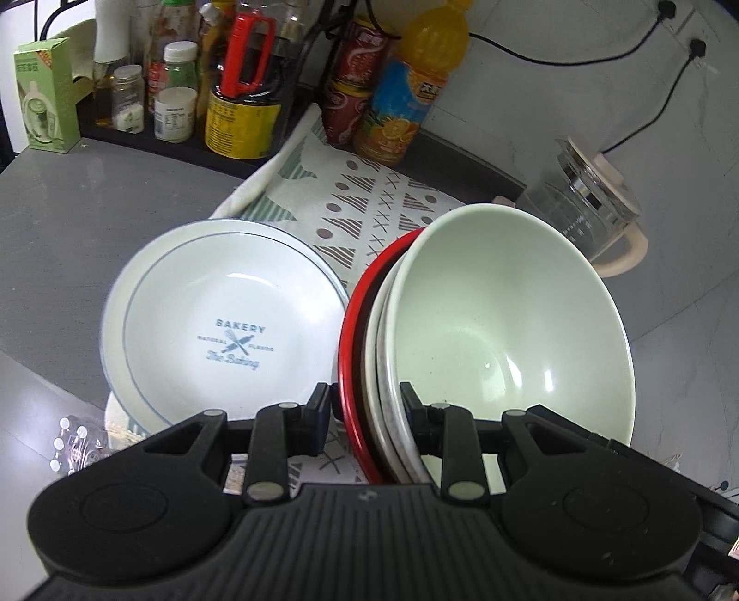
Estimate how far from the lens the spot at pixel (103, 116) is.
=> about 0.308m
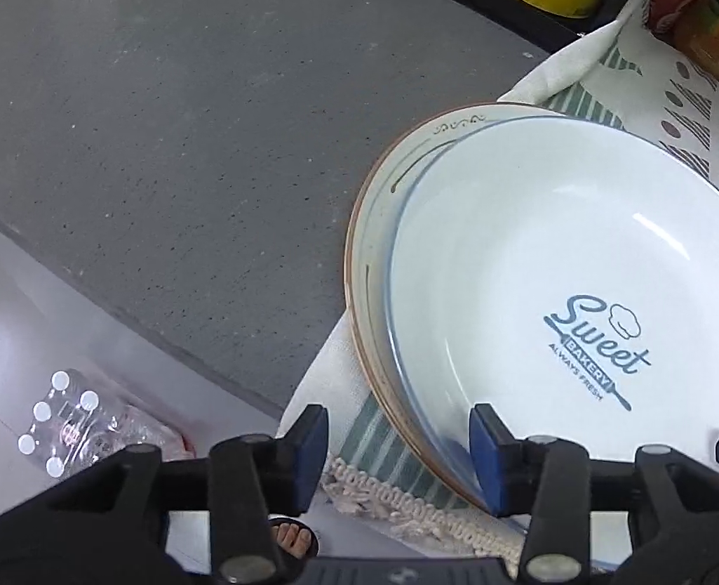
Estimate how far from the lens the spot at pixel (43, 119) is.
=> about 0.229m
